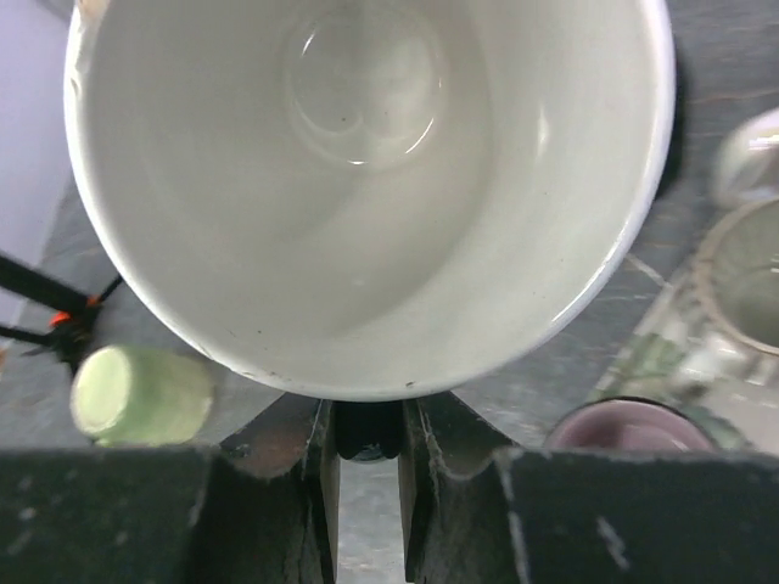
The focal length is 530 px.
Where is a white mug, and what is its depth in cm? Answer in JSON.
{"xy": [363, 213], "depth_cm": 12.6}
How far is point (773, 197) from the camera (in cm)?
26.9
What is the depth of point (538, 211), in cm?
9.9
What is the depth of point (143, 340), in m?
0.568
